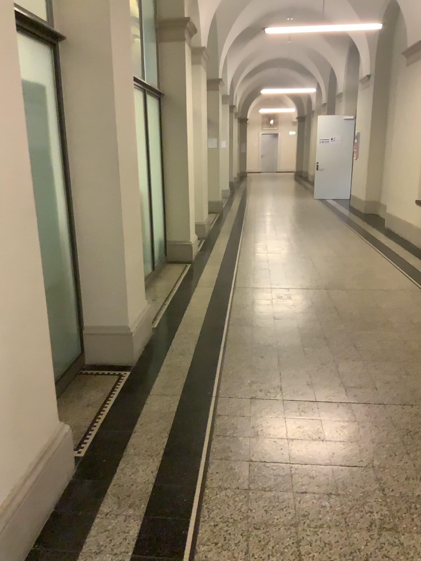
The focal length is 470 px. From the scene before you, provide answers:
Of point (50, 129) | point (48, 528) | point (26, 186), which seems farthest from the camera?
point (50, 129)

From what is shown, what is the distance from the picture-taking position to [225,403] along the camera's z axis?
2.85 meters

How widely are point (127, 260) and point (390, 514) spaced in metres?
2.16

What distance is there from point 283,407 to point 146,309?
2.05 m

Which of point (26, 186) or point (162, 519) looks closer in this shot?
point (26, 186)

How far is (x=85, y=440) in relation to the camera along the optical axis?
7.89 ft

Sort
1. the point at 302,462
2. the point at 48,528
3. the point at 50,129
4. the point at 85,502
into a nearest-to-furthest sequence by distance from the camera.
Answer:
the point at 48,528 → the point at 85,502 → the point at 302,462 → the point at 50,129

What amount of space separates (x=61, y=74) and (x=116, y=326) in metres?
1.71

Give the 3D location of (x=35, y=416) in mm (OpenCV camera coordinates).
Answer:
(-717, 584, 1922)

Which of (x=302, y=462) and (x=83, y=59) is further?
(x=83, y=59)

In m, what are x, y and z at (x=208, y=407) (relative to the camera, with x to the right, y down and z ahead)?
(-0.01, 0.80, 2.80)

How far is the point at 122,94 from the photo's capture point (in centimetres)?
298

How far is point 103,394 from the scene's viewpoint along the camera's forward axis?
297 centimetres

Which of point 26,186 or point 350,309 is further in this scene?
point 350,309

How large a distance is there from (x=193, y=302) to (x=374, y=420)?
8.00ft

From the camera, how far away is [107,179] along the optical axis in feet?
10.2

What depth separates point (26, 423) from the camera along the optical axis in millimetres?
1849

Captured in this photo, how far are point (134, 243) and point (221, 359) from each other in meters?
1.06

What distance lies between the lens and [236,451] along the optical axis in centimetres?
239

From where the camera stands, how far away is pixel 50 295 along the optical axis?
2797 mm

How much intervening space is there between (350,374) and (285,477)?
119 cm

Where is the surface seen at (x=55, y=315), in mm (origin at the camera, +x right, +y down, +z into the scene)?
(-933, 249, 2822)

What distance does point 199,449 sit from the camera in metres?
2.41
